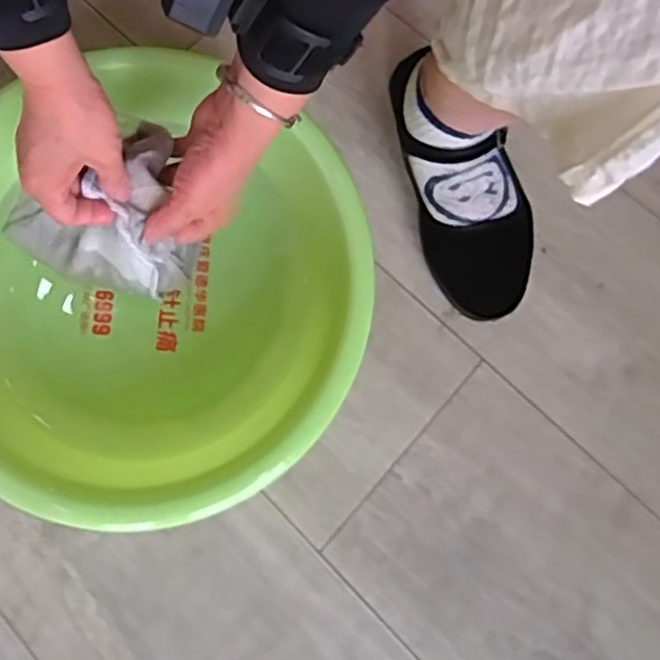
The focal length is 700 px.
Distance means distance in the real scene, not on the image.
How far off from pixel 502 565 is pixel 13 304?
0.426 metres

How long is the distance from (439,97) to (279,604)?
0.394 metres

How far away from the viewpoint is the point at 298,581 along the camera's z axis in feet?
1.942

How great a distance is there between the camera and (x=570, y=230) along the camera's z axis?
663 millimetres

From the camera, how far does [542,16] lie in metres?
0.309

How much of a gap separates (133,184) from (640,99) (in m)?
0.297

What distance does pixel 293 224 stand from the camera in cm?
59.9

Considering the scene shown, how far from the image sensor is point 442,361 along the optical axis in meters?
0.627

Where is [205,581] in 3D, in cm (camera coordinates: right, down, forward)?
(-10.1, 18.2, 58.4)

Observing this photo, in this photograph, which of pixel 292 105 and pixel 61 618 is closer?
pixel 292 105

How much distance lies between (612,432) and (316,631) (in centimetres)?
27.5

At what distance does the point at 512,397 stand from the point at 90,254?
35.8 centimetres

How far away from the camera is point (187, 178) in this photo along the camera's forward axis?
1.379 ft

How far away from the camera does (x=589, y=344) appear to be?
0.647 meters

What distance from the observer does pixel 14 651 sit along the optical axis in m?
0.553

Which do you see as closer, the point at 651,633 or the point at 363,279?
the point at 363,279

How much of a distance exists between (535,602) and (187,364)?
11.97 inches

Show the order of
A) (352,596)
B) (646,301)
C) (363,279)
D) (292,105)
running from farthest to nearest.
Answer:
(646,301), (352,596), (363,279), (292,105)

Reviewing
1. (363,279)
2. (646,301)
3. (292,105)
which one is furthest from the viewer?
(646,301)

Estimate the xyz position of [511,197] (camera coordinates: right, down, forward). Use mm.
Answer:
(144, -115, 606)

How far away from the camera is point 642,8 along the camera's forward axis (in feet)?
0.860

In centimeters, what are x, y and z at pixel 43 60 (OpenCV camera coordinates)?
(-15.8, -14.8, 34.7)

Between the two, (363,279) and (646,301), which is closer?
(363,279)
